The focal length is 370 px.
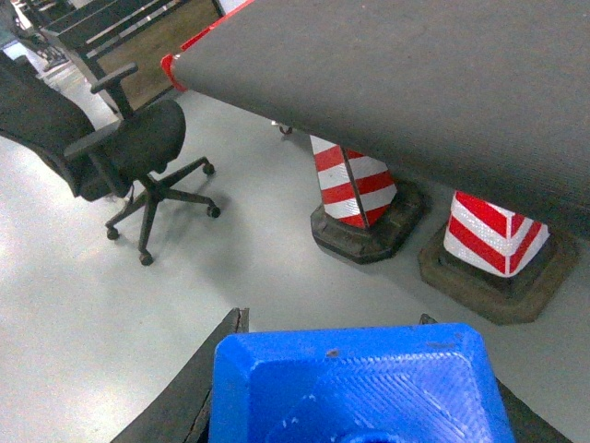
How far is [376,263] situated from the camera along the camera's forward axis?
1.290 meters

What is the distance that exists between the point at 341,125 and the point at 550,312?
2.799 ft

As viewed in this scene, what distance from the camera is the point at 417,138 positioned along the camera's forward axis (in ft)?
1.483

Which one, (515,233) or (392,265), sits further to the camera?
(392,265)

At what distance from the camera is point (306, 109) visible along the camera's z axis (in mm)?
600

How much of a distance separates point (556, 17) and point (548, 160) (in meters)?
0.257

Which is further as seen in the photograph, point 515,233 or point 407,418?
point 515,233

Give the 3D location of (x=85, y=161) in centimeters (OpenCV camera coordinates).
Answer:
(-86.1, -26.8, 145.5)

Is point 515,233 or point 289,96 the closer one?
point 289,96

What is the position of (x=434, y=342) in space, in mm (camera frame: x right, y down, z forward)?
(22, 19, 62)

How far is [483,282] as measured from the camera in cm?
106.4

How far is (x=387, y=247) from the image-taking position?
4.060 ft

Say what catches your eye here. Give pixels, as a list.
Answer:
- office chair [120, 139]

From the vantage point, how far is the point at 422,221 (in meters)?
1.346

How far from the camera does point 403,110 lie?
47.1 centimetres

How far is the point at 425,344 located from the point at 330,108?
0.538m

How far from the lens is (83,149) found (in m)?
1.254
